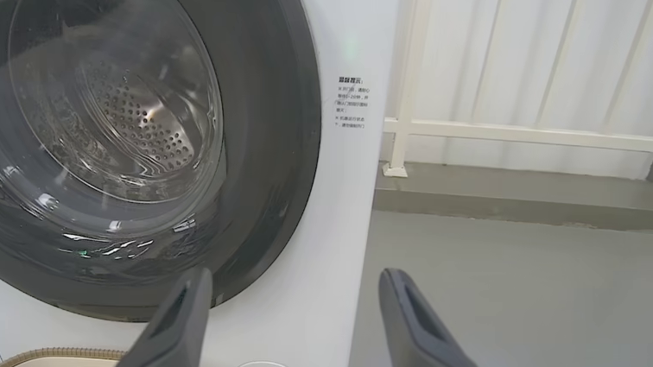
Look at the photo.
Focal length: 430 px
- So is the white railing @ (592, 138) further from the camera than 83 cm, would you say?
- Yep.
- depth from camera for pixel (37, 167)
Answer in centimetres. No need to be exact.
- It's 47 cm away.
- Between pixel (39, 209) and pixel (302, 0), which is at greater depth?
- Pixel (39, 209) is the farther one.
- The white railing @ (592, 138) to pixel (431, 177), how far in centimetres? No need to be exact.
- Best guess: 43 cm.
